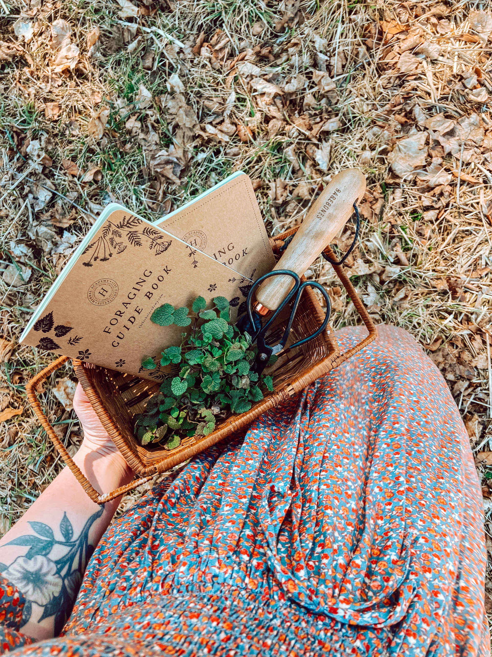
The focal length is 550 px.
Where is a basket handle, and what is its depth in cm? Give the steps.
Pixel: (60, 444)
Edges: (33, 377), (109, 501)
Size in the image = √((109 - 33)² + (501 - 377)²) = 145 px
Physical size ≈ 12.9 cm
Depth = focal length · physical size / size in the image = 550 · 12.9 / 145 = 48.9 cm
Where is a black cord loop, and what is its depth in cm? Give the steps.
Pixel: (351, 245)
Edges: (334, 264), (358, 209)
Size in the image = √((358 - 334)² + (264 - 209)²) = 60 px
Physical size ≈ 6.0 cm
Depth = focal length · physical size / size in the image = 550 · 6.0 / 60 = 55.0 cm
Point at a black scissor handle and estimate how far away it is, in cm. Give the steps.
Pixel: (262, 331)
Edges: (254, 369), (304, 281)
Size in the image = √((304 - 254)² + (369 - 281)²) = 101 px
Physical size ≈ 9.5 cm
Depth = focal length · physical size / size in the image = 550 · 9.5 / 101 = 51.7 cm
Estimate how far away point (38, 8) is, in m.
0.769
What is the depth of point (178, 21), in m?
0.758
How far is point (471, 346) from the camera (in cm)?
71.1
